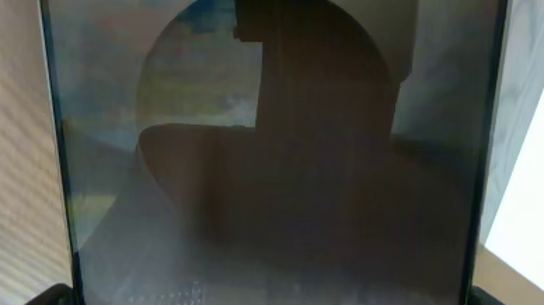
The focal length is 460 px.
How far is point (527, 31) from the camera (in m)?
0.402
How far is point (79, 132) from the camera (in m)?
0.082
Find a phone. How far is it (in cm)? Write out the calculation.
Position in the image: (272, 31)
Endpoints: (60, 152), (487, 152)
Apparent span = 487 - 60 = 427 px
True span ~ 7.5 cm
Depth = focal length * true span / apparent span = 460 * 7.5 / 427 = 8.1 cm
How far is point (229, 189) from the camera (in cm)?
8.5
